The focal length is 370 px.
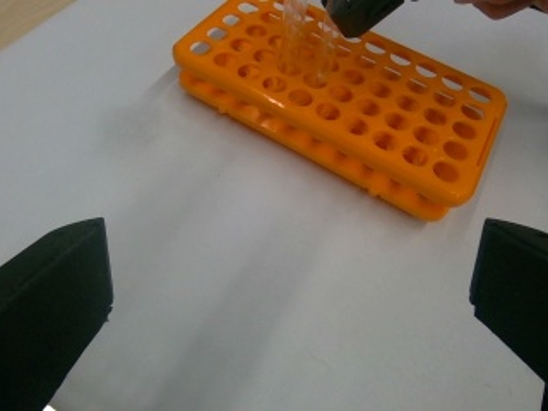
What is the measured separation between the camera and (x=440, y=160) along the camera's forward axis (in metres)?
0.257

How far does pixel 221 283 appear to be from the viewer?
247 millimetres

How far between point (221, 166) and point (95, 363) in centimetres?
16.0

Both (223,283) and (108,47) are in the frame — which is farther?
(108,47)

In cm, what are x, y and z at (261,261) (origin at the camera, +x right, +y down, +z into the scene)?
(-0.9, 3.9, 25.8)

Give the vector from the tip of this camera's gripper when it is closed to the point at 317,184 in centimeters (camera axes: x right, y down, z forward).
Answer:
(3.0, -2.4, 18.0)

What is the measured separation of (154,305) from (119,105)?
17.7cm

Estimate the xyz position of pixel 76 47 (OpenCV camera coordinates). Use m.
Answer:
(-0.186, -0.149, 0.339)

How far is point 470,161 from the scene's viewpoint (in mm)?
258

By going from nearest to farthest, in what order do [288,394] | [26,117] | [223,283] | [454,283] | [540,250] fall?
[540,250] < [288,394] < [223,283] < [454,283] < [26,117]

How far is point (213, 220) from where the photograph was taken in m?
0.269

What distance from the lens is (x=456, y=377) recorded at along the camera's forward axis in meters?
0.236

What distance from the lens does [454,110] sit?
0.281 metres

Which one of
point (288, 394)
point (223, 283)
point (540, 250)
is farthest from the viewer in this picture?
point (223, 283)

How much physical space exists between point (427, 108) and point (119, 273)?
0.249 metres

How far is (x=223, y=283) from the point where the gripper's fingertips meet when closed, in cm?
14.5

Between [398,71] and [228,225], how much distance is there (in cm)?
18.1

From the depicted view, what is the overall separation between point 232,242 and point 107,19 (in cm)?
27.2

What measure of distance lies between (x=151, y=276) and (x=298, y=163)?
0.466 ft

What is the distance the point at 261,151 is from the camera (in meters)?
0.303

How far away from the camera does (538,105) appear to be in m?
0.366

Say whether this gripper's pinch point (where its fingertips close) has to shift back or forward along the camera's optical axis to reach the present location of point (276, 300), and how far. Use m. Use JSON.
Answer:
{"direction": "forward", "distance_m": 0.132}

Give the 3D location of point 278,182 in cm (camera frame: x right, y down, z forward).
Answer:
(0.3, -1.8, 29.1)

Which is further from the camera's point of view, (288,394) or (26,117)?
(26,117)

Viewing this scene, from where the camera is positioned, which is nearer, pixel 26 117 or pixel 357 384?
pixel 357 384

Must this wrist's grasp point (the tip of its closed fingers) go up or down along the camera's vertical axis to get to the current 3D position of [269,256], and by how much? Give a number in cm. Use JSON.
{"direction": "down", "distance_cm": 2.8}

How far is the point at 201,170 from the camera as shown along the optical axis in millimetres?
289
